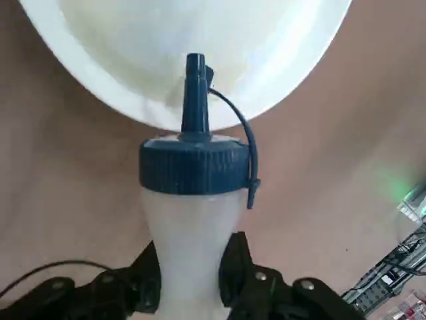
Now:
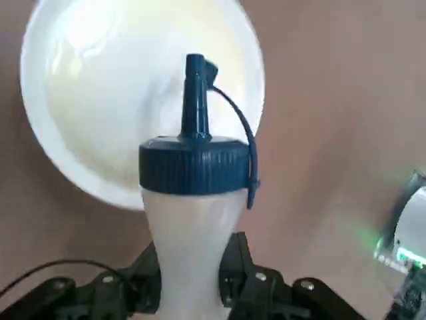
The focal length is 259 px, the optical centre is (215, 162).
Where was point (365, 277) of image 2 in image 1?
[380, 225]
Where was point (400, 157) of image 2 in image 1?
out of view
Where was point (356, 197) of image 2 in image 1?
[406, 146]
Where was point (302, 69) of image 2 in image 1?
out of view
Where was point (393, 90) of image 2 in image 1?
out of view
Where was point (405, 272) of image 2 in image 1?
[420, 223]
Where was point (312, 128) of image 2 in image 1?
[392, 52]
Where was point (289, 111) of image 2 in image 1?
[373, 22]
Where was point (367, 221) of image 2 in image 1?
[406, 173]
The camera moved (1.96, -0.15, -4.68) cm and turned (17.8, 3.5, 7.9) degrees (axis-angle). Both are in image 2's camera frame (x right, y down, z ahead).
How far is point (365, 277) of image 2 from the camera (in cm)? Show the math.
In image 1: (380, 225)
Lens distortion: small
With the camera's turn undone = (380, 225) rotated by (-17.8, -3.5, -7.9) degrees = (390, 290)
Shift in x = 390 - 365 = 25 px
Pixels from centre = 390 - 215 = 175 px
Depth = (focal length × move right - pixels from centre × move ahead) / shift = (259 × 1.96 - 175 × (-4.68)) / 25 = (507.64 - (-819)) / 25 = 1326.64 / 25 = 53.1 cm
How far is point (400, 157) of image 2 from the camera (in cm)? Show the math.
In image 1: out of view, so can't triangulate
Depth by eye ≈ 46.8 cm
